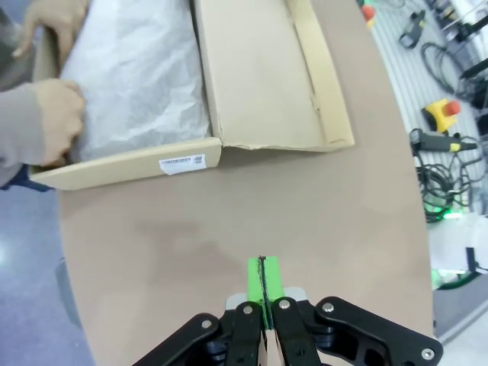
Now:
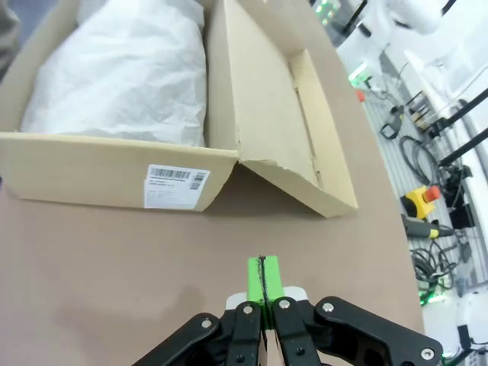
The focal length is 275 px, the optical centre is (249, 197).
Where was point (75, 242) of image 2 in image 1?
[123, 213]
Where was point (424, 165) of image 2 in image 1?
[448, 72]
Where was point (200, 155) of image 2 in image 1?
[192, 149]
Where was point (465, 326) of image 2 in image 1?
[472, 249]
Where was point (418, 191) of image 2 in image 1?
[438, 105]
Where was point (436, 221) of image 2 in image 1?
[458, 134]
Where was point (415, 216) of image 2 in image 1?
[435, 129]
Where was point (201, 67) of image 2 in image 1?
[190, 39]
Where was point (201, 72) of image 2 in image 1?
[190, 45]
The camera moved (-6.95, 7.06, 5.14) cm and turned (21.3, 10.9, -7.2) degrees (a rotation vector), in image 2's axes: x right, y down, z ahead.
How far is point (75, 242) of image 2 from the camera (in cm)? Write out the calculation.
In image 1: (123, 213)
Lens distortion: too large to triangulate
Depth by eye ≈ 23.1 cm
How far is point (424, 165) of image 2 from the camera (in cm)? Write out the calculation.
In image 1: (448, 72)
Lens distortion: too large to triangulate
Depth by eye ≈ 82.7 cm
